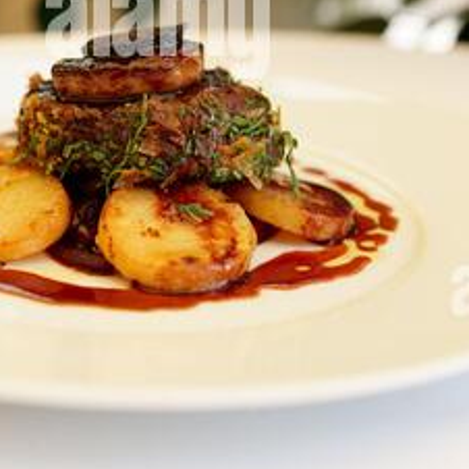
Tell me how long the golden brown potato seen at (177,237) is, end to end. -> Estimated 1.7 in.
